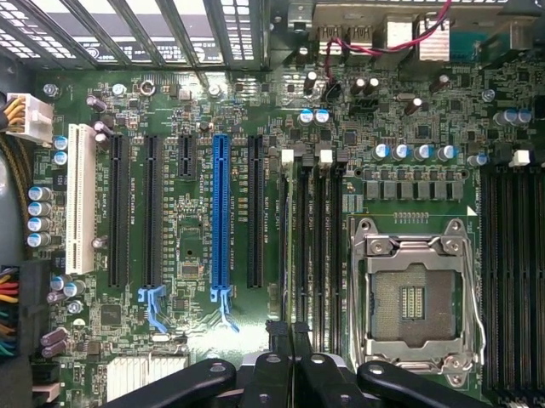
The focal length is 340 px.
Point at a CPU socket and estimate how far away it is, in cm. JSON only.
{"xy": [421, 320], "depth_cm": 20.5}
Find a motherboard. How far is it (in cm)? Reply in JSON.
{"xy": [239, 204], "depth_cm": 20.7}
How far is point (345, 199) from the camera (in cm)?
20.8
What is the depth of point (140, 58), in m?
0.20
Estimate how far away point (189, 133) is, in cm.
20.8
